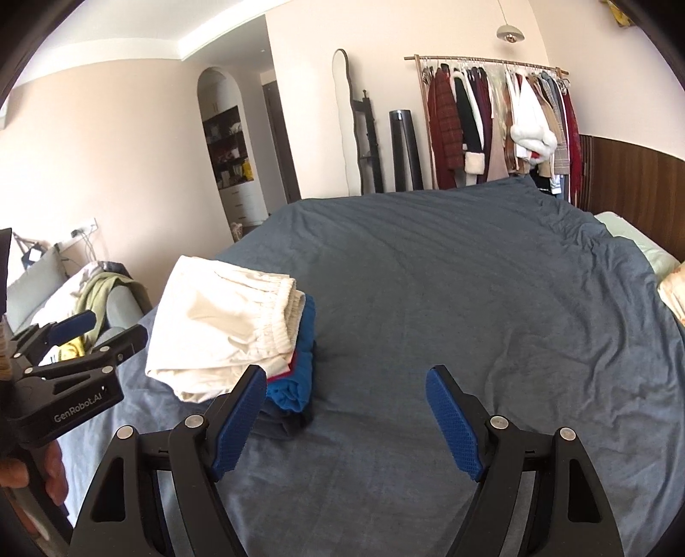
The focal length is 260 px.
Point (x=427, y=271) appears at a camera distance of 61.6 cm.
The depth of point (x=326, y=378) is 40.1 cm.
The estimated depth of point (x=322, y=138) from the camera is 167.2 cm.
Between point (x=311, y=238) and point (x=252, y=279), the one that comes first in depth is point (x=252, y=279).
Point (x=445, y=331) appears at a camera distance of 43.7 cm.
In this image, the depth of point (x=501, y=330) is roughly 41.1 cm.
